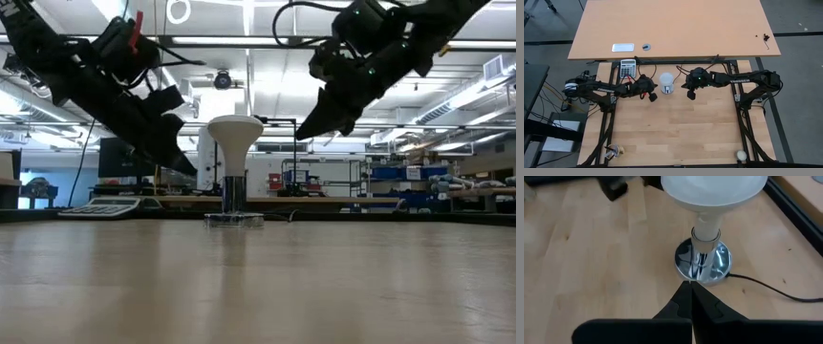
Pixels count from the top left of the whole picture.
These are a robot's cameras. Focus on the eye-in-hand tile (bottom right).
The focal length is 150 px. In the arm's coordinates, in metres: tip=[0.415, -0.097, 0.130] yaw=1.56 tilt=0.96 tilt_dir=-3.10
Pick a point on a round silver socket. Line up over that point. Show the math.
Round silver socket: at (703, 260)
Going straight down, the gripper lands at: (688, 325)
Error right in the picture ≈ 0.026 m
Error up in the picture ≈ 0.086 m
Picture right, in the arm's axes = (cos(yaw), sin(yaw)) = (cos(1.56), sin(1.56)) = (0.011, 1.000)
Picture up, in the arm's axes = (-sin(yaw), cos(yaw)) = (-1.000, 0.011)
Move = error right · picture right + error up · picture up = 0.026 · (0.011, 1.000) + 0.086 · (-1.000, 0.011) = (-0.086, 0.027) m
Goal = tip + move = (0.415, -0.097) + (-0.086, 0.027) = (0.329, -0.070) m
Distance to move = √((-0.086)² + 0.027²) = 0.090 m
Lined up already (within 0.02 m)? 0.090 ≥ 0.02, so no
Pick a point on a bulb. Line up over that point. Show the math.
Bulb: at (714, 195)
Going straight down, the gripper lands at: (688, 325)
Error right in the picture ≈ 0.022 m
Error up in the picture ≈ 0.067 m
Picture right, in the arm's axes = (cos(yaw), sin(yaw)) = (cos(1.56), sin(1.56)) = (0.011, 1.000)
Picture up, in the arm's axes = (-sin(yaw), cos(yaw)) = (-1.000, 0.011)
Move = error right · picture right + error up · picture up = 0.022 · (0.011, 1.000) + 0.067 · (-1.000, 0.011) = (-0.067, 0.023) m
Goal = tip + move = (0.415, -0.097) + (-0.067, 0.023) = (0.348, -0.074) m
Distance to move = √((-0.067)² + 0.023²) = 0.071 m
Lined up already (within 0.02 m)? 0.071 ≥ 0.02, so no
